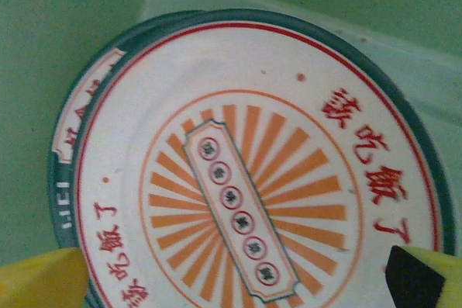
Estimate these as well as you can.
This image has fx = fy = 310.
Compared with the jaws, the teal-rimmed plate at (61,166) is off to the left.
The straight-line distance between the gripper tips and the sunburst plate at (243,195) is 0.046m.
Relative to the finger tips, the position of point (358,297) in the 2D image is lower.
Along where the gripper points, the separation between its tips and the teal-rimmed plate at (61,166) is 0.078m.
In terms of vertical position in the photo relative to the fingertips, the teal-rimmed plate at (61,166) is further up.
